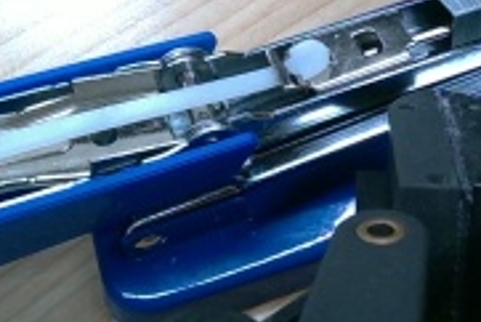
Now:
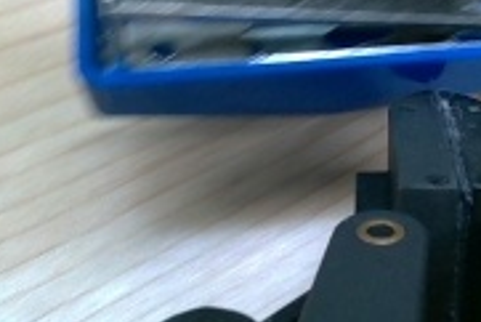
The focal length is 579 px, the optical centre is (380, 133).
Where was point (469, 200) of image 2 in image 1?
on the gripper
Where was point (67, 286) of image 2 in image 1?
out of view
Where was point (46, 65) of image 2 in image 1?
out of view
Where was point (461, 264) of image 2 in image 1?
on the gripper
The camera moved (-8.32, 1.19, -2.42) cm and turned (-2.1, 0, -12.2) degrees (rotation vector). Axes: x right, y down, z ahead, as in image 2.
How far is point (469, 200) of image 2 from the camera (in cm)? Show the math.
In image 1: it moves with the camera, so can't triangulate
Estimated depth ≈ 6.2 cm
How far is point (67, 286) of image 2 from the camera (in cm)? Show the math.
In image 1: out of view, so can't triangulate
Estimated depth ≈ 9.9 cm
